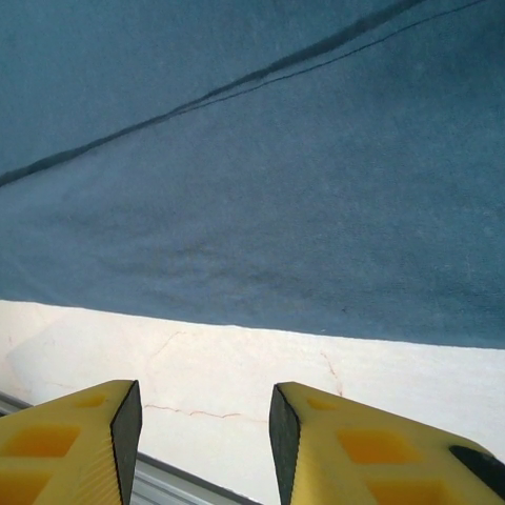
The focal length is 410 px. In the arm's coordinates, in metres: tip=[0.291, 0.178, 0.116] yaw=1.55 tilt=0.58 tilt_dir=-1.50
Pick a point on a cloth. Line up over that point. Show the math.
Cloth: at (345, 189)
Going straight down, the gripper lands at: (343, 231)
Offset right in the image ≈ -0.001 m
Offset up in the image ≈ 0.018 m
Image right, in the arm's axes = (cos(yaw), sin(yaw)) = (cos(1.55), sin(1.55)) = (0.021, 1.000)
Image up, in the arm's axes = (-sin(yaw), cos(yaw)) = (-1.000, 0.021)
Move = offset right × image right + offset up × image up = -0.001 × (0.021, 1.000) + 0.018 × (-1.000, 0.021) = (-0.018, -0.001) m
Goal = tip + move = (0.291, 0.178) + (-0.018, -0.001) = (0.273, 0.177) m
Length of the move = √((-0.018)² + (-0.001)²) = 0.018 m
Lined up before the move (within 0.02 m)? 0.018 < 0.02, so yes
